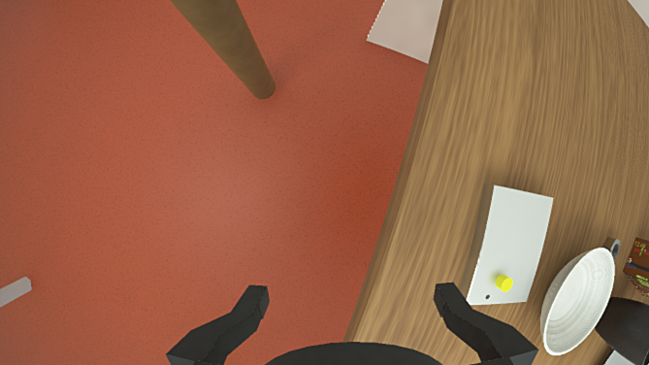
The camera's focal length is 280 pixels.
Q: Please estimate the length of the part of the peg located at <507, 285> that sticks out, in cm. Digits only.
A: 0.9
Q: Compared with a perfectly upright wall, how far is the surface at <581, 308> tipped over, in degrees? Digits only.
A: 47
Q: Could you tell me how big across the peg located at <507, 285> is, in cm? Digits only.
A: 1.2
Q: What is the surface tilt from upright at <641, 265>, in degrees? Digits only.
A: 0
